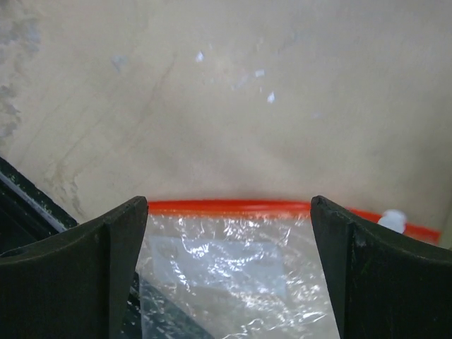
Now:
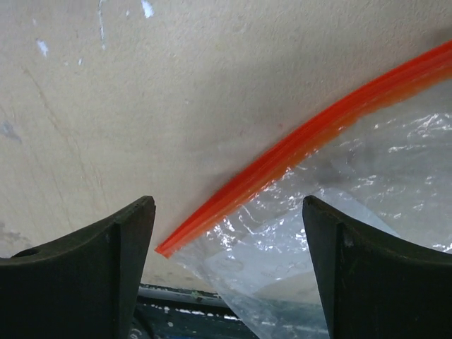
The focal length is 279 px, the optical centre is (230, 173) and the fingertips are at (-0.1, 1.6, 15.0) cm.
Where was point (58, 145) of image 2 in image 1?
[142, 98]
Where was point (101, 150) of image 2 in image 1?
[166, 124]
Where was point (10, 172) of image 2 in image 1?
[80, 78]
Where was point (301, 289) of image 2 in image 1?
[197, 304]
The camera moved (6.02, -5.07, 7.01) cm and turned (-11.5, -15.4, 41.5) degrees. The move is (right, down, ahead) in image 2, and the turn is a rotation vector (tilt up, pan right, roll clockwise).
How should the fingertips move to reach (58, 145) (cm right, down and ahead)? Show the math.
Match in image 1: (142, 98)
Lens distortion: small
Corrected for the turn = (142, 98) rotated by (11.5, 15.4, -41.5) degrees = (166, 99)
Disparity in x = 166 - 58 = 108 px
Pixels from centre = 166 - 230 = -64 px
Depth = (focal length * move right - pixels from centre * move ahead) / disparity = (279 * 6.02 - (-64) * 7.01) / 108 = (1679.58 - (-448.64)) / 108 = 2128.22 / 108 = 19.7 cm
Right of the camera: about -12.3 cm
Down from the camera: about -2.0 cm
Offset = (right, down, depth) - fingertips = (-12.3, -2.0, 19.7) - (-0.1, 1.6, 15.0) = (-12.2, -3.6, 4.7) cm
If I closed now, would that point be between the fingertips? no
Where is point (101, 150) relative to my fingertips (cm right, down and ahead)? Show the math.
Match in image 1: (166, 124)
Lens distortion: small
Corrected for the turn = (166, 124) rotated by (11.5, 15.4, -41.5) degrees = (199, 101)
Disparity in x = 199 - 101 = 98 px
Pixels from centre = 199 - 230 = -31 px
Depth = (focal length * move right - pixels from centre * move ahead) / disparity = (279 * 6.02 - (-31) * 7.01) / 98 = (1679.58 - (-217.31)) / 98 = 1896.89 / 98 = 19.4 cm
Right of the camera = (x - centre x) * depth / focal length = (101 - 230) * 19.4 / 279 = -9.0 cm
Down from the camera = (y - centre y) * depth / focal length = (150 - 173) * 19.4 / 279 = -1.6 cm
Offset = (right, down, depth) - fingertips = (-9.0, -1.6, 19.4) - (-0.1, 1.6, 15.0) = (-8.9, -3.2, 4.4) cm
If I closed now, would that point be between the fingertips? no
